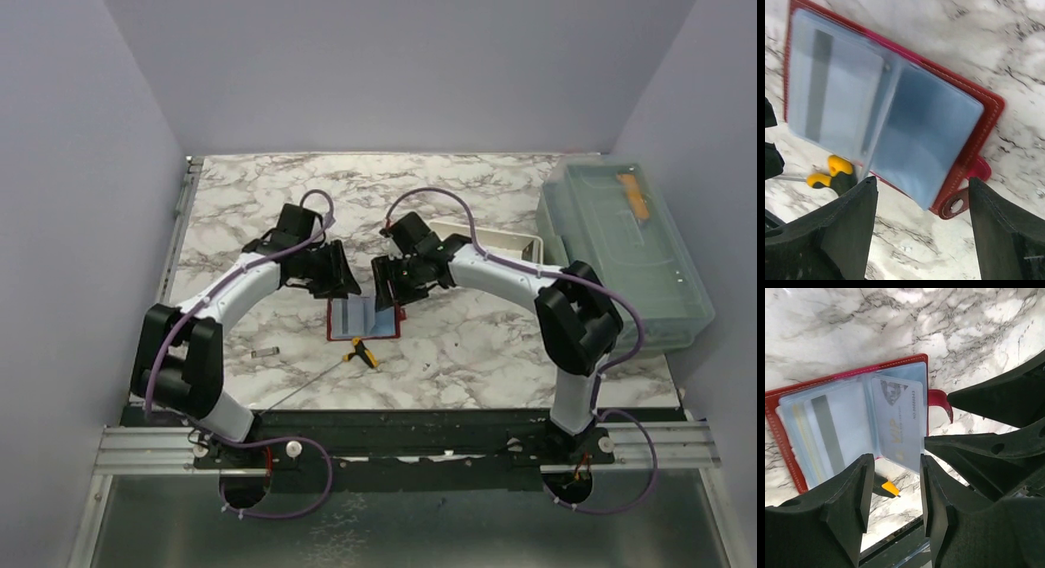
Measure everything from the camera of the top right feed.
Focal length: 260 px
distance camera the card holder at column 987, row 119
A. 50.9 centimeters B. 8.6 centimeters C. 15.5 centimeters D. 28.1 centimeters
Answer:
C
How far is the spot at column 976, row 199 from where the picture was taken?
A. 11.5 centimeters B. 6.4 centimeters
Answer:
A
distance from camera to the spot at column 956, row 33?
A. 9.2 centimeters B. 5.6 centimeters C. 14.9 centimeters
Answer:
C
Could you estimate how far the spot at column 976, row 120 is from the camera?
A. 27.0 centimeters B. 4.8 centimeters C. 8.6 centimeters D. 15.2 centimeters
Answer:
D
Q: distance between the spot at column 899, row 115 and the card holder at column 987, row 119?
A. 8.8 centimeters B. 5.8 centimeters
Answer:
B
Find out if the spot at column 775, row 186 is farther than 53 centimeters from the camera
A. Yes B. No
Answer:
B
